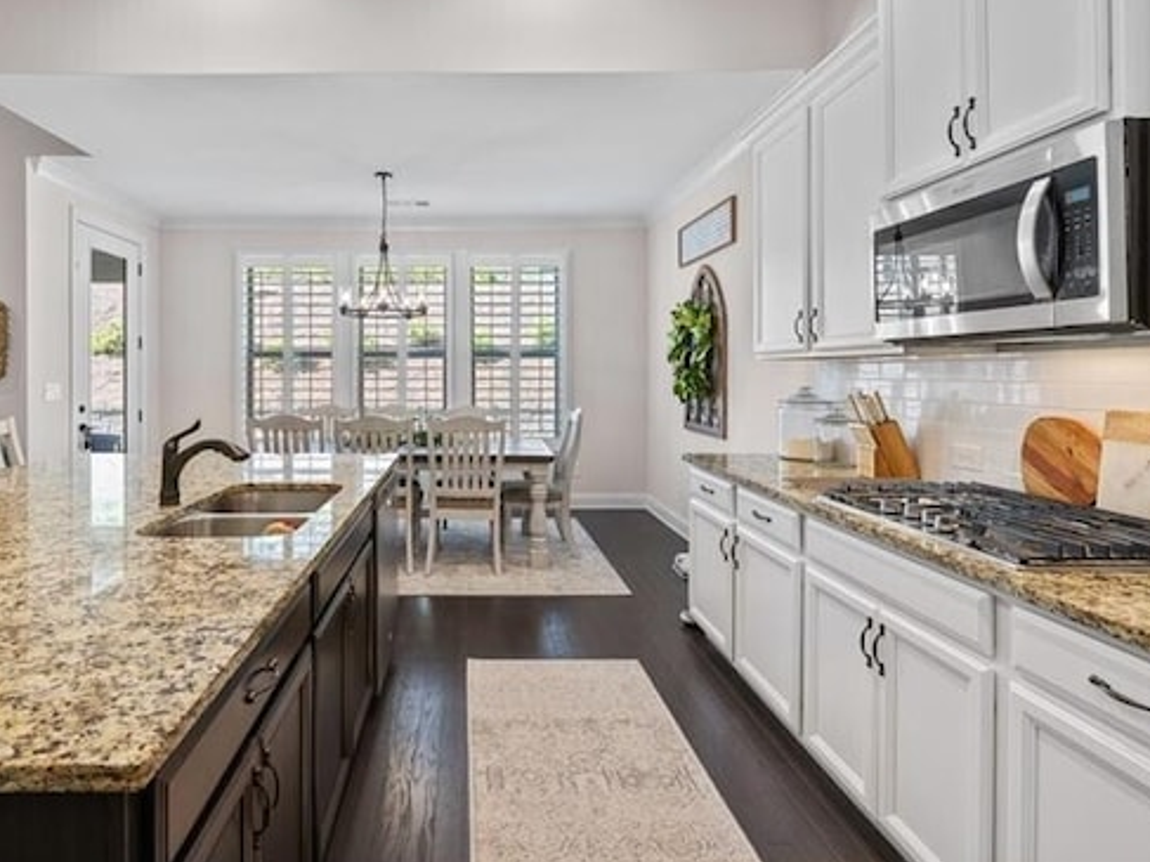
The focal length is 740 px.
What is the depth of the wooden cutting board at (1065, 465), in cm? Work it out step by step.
Edge pixels: (1060, 416), (1061, 501)
Actual size ≈ 23.8 cm
Size in pixels = √((1061 - 1060)² + (501 - 416)²) = 85 px
Distance = focal length × actual size / size in pixels = 740 × 23.8 / 85 = 207.2 cm
